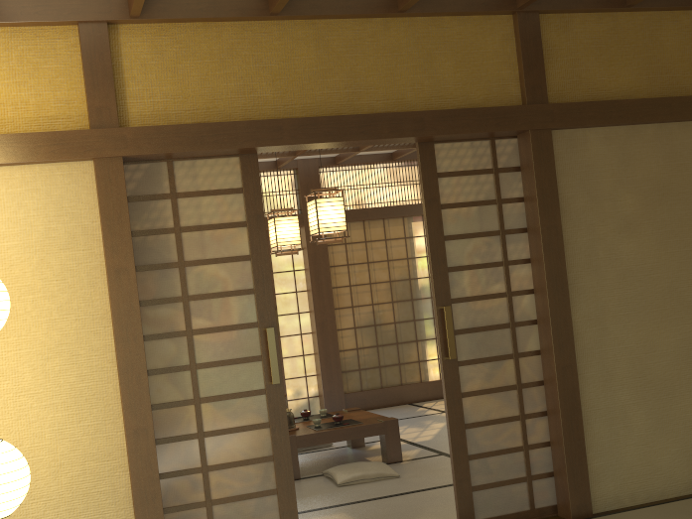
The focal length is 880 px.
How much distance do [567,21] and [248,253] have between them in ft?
7.61

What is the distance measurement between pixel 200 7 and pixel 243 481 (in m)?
2.46

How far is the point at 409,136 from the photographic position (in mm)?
4822

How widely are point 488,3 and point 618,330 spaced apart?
202cm

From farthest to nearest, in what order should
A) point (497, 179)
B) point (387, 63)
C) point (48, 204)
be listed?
point (497, 179), point (387, 63), point (48, 204)

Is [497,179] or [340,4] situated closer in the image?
[340,4]

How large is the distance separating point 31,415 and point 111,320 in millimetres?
599

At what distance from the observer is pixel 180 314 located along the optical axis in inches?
179

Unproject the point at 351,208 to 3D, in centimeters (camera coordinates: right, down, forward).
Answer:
(7, -60, 1048)

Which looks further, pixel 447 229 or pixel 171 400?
pixel 447 229

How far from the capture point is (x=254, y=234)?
15.4ft

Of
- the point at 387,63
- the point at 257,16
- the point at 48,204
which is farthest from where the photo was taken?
the point at 387,63

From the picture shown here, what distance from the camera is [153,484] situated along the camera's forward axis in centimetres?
427

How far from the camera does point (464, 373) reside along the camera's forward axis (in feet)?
16.6

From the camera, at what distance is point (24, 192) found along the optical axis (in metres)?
4.21

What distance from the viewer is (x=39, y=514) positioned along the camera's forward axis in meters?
4.13

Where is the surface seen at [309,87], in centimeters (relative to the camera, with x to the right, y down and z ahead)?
(-20, -91, 473)

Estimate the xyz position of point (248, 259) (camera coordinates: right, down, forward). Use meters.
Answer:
(-0.52, 0.00, 4.68)

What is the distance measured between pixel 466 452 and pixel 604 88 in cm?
227

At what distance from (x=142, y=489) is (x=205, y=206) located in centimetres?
149

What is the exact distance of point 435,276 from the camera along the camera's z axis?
5.03 meters

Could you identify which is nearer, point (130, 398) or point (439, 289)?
point (130, 398)

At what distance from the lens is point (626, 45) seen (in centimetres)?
540
